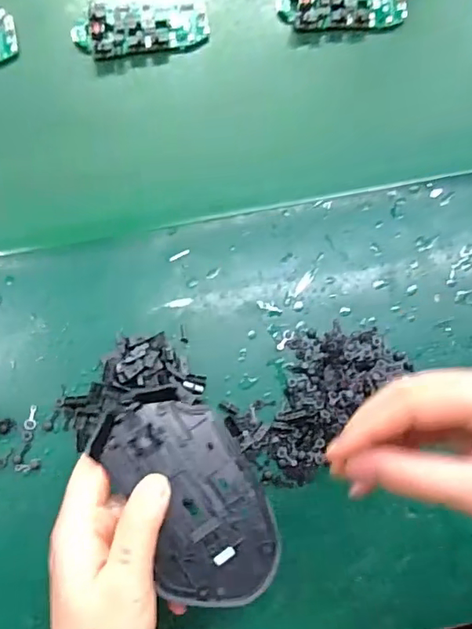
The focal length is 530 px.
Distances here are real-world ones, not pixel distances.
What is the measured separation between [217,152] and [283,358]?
17.5 centimetres

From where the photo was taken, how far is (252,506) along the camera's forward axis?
270mm

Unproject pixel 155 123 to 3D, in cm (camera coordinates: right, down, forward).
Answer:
(-6.2, -14.3, 41.9)

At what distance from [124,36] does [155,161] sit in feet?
0.288

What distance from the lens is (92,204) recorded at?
403 mm

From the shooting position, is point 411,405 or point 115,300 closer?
point 411,405

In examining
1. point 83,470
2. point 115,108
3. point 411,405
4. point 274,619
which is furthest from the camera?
point 115,108

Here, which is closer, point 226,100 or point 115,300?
point 115,300

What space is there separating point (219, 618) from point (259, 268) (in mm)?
231

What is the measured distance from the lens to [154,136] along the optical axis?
16.50 inches

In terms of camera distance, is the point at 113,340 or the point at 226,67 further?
the point at 226,67

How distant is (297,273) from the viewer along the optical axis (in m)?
0.376

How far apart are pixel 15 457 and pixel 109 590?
0.129 meters

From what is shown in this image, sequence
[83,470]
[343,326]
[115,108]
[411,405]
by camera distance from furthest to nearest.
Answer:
[115,108], [343,326], [83,470], [411,405]

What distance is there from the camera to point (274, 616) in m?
0.316

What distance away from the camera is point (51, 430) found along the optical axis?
1.079 feet

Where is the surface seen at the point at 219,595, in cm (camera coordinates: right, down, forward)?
(-0.8, 14.2, 25.2)

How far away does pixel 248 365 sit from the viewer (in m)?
0.358

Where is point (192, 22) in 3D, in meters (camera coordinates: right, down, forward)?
(-0.034, -0.216, 0.423)

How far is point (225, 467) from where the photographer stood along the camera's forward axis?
275 mm

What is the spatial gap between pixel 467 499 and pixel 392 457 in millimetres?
35

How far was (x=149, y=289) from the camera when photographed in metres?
0.359

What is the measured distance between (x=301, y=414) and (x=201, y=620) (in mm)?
146
